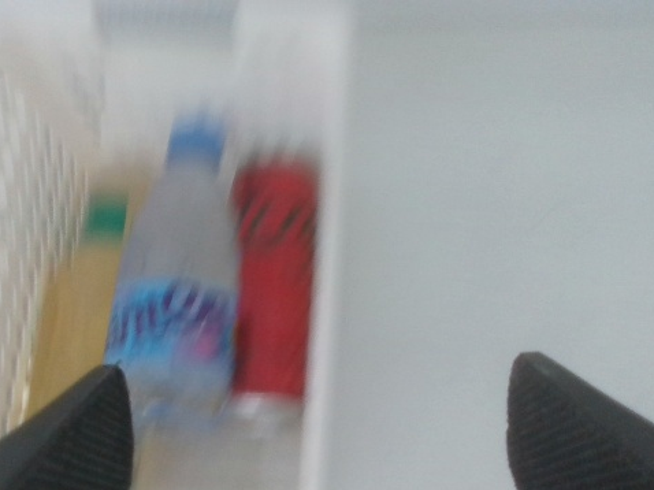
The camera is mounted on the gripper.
State the lateral offset of the red can at (270, 279) with respect to the gripper tips.
0.8 inches to the left

What's the forward offset of the red can at (270, 279) from the fingertips along the tool axis?
approx. 7.9 inches

The yellow-liquid bottle at (80, 308) sits on which side of the fingers, left or right?
left

By how much should the gripper move forward to bring its tips level with the yellow-liquid bottle at (80, 308)?
approx. 9.0 inches

